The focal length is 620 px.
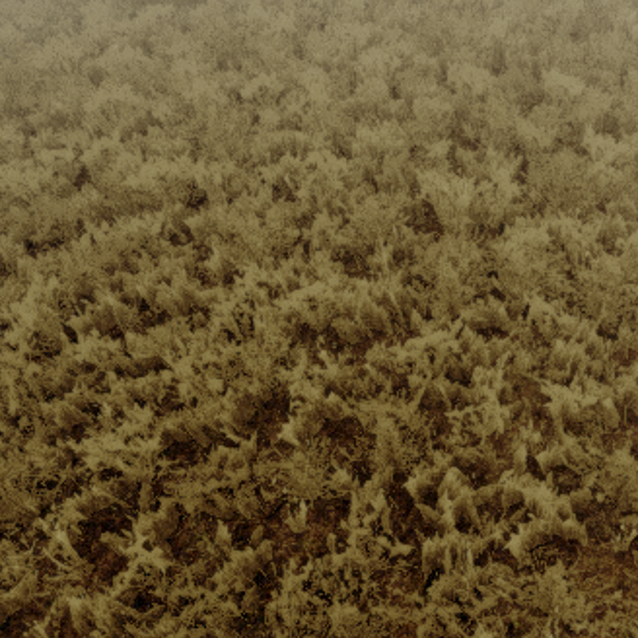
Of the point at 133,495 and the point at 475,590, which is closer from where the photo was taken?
the point at 475,590

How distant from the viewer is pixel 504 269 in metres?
4.97

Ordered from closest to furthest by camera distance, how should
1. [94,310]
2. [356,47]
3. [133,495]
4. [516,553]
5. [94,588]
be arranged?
[516,553] < [94,588] < [133,495] < [94,310] < [356,47]

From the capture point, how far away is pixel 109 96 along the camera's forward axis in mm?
7969

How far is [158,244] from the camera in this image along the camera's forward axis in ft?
21.6

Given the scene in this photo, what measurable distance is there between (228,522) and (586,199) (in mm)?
4097

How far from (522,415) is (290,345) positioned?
203cm

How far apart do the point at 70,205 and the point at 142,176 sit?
91 cm

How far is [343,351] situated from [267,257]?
1.07m

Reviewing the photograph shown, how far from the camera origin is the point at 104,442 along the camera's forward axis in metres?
4.52

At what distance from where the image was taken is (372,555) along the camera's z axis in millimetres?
4113

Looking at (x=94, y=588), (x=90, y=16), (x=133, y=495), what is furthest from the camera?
(x=90, y=16)

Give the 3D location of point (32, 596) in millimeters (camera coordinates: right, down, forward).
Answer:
(-1774, 1729, 4583)

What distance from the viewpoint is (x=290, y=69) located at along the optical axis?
26.3 feet

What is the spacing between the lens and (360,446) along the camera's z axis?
4.67 metres

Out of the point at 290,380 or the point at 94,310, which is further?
the point at 94,310

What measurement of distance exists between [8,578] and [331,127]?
198 inches

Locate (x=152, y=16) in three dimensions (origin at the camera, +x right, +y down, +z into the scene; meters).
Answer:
(-2.57, -4.79, 9.83)

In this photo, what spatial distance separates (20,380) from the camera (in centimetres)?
562

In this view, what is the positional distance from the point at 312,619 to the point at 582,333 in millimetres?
2728

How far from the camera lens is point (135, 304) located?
236 inches

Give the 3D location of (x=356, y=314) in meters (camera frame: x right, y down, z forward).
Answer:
(0.35, -0.06, 5.35)
